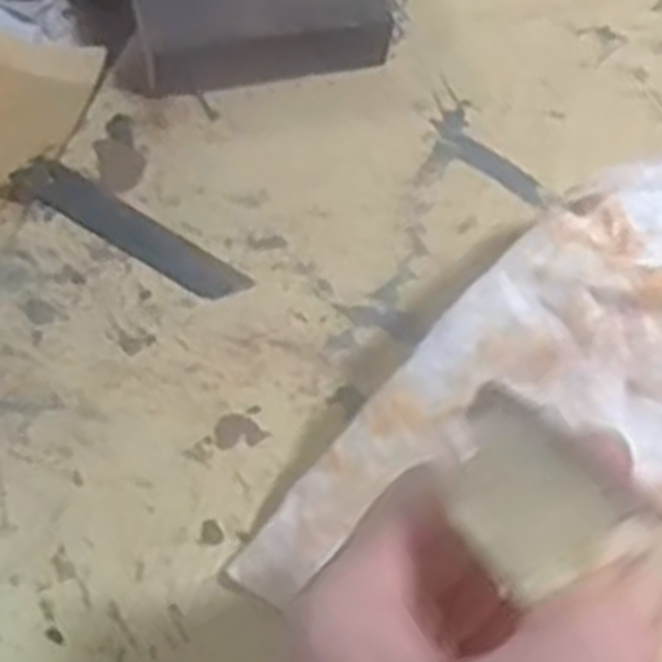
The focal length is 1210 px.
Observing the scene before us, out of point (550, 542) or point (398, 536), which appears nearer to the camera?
point (550, 542)

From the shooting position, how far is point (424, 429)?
38.4cm

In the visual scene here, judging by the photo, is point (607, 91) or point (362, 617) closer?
point (362, 617)

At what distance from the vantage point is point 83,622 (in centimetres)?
38.0

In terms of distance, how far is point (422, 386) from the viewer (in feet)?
1.266

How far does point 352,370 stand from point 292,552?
0.078 metres

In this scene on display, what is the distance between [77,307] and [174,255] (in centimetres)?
4.2

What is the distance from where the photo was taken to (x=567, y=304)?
1.259 ft

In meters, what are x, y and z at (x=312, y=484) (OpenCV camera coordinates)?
(-0.006, 0.049, 0.389)

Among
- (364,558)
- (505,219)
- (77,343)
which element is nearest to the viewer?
(364,558)

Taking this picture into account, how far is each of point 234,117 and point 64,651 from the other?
0.729ft

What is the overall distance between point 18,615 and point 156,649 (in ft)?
0.148

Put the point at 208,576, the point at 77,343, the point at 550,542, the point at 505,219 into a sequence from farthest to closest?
1. the point at 505,219
2. the point at 77,343
3. the point at 208,576
4. the point at 550,542

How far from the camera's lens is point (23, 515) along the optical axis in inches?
15.54

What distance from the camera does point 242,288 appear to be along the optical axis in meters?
0.447

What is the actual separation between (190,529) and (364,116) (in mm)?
189

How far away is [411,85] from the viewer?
0.504 m

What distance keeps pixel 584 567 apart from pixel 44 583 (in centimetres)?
21.2

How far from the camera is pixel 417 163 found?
0.485m

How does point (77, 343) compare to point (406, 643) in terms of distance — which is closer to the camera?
point (406, 643)

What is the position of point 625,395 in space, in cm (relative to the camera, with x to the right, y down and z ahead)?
(9.4, 2.1, 39.0)

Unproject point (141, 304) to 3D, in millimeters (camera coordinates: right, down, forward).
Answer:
(-69, -10, 440)

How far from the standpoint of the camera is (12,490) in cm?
39.8
